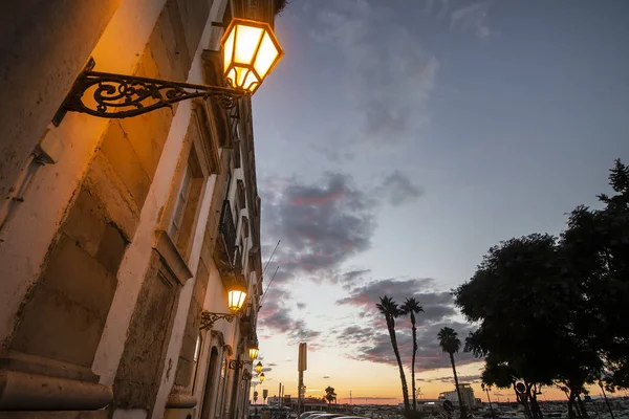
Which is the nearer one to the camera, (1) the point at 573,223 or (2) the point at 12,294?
(2) the point at 12,294

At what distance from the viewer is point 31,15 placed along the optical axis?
5.61 feet

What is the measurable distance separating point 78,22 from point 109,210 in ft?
5.09

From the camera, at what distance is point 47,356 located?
7.42 feet

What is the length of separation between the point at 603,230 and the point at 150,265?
61.2 feet

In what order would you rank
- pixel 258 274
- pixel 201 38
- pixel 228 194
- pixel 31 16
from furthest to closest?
pixel 258 274
pixel 228 194
pixel 201 38
pixel 31 16

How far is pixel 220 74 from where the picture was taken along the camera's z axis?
567 cm

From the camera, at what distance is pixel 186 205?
5.91 metres

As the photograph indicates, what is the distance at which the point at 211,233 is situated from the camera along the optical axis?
7152 mm

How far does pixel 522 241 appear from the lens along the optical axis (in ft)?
61.0

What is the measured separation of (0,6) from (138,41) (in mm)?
1850

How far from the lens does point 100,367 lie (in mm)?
3105

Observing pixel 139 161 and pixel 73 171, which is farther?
pixel 139 161

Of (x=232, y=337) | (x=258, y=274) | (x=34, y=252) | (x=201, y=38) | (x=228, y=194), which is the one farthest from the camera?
(x=258, y=274)

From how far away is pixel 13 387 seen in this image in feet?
5.75

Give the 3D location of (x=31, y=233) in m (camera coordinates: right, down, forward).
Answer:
(-1.81, 0.15, 2.09)

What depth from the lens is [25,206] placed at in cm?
204

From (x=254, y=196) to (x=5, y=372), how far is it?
42.7 ft

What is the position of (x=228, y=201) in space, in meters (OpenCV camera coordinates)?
(-2.28, -0.21, 8.60)

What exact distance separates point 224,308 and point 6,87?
30.9ft

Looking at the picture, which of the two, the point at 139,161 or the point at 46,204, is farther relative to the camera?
the point at 139,161

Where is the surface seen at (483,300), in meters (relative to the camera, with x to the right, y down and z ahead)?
(9.31, 4.98, 17.94)

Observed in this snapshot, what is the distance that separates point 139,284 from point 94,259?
1119 millimetres
